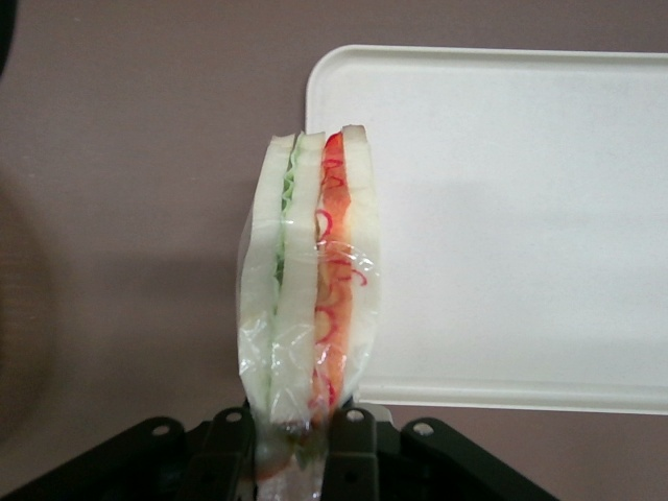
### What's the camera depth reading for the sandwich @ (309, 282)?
Roughly 0.135 m from the viewpoint.

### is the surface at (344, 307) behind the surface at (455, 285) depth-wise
No.

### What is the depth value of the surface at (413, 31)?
It's 0.292 m away.

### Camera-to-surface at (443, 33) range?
Roughly 0.291 m from the viewpoint.

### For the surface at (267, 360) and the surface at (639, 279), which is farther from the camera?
The surface at (639, 279), it's more distant.

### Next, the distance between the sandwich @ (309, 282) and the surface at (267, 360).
Roughly 0.029 m.

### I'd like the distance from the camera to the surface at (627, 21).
I'd say 0.286 m.

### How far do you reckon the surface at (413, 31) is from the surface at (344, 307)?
approx 0.245 m

